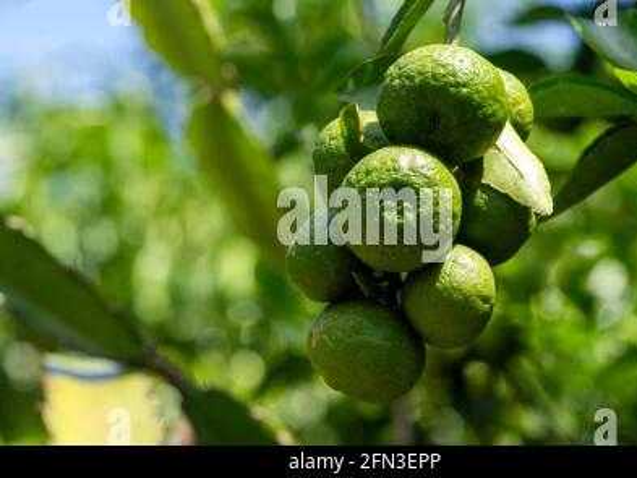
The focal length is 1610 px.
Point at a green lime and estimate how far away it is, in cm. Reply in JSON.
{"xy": [443, 102], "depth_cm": 62.3}
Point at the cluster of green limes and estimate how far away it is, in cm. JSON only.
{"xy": [397, 276], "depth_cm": 65.1}
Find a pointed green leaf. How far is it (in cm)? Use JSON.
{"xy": [582, 99], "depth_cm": 71.2}
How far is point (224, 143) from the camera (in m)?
1.06
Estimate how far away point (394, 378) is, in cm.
61.9
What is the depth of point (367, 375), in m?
0.62
